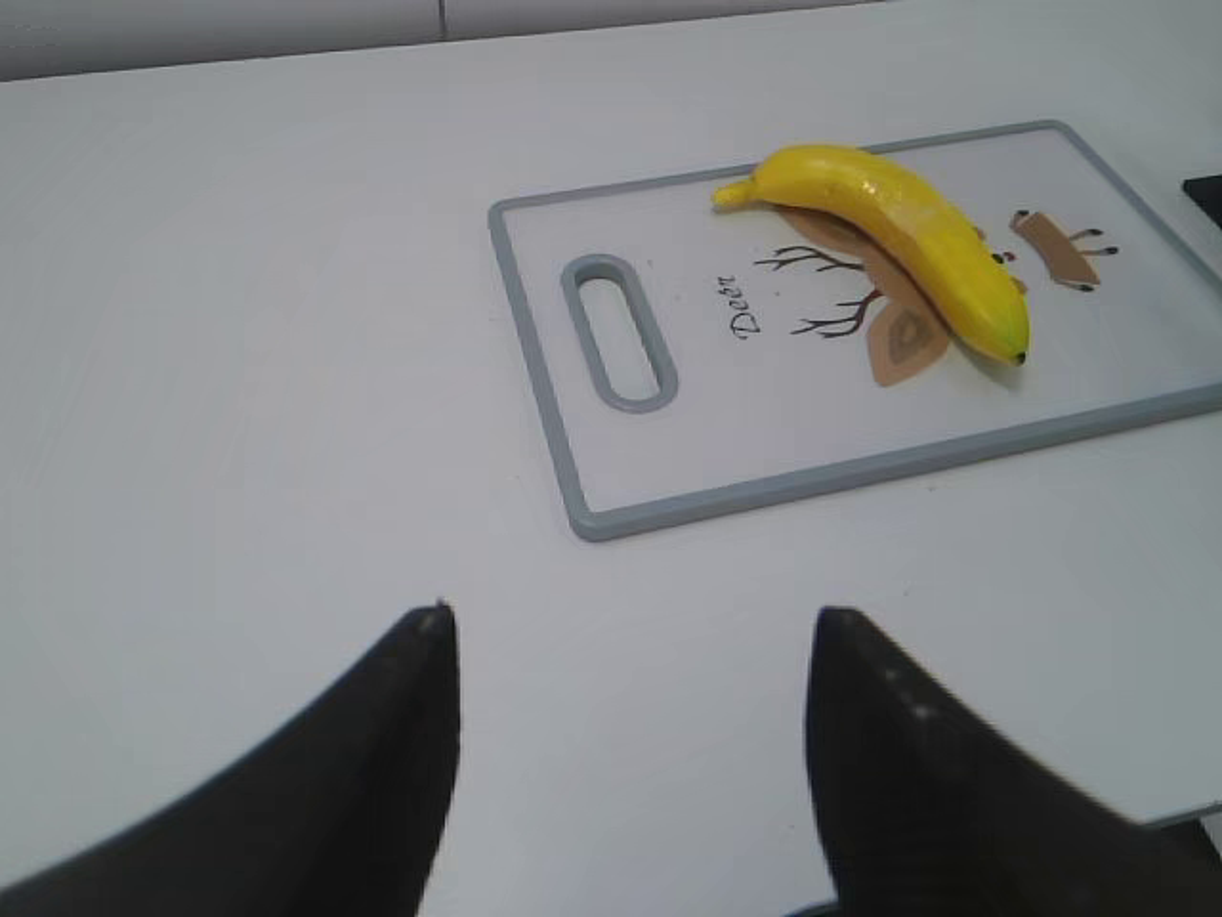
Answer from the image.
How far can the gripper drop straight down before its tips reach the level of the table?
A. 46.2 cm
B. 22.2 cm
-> B.
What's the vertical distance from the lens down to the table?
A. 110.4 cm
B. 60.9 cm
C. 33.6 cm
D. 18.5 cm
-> C.
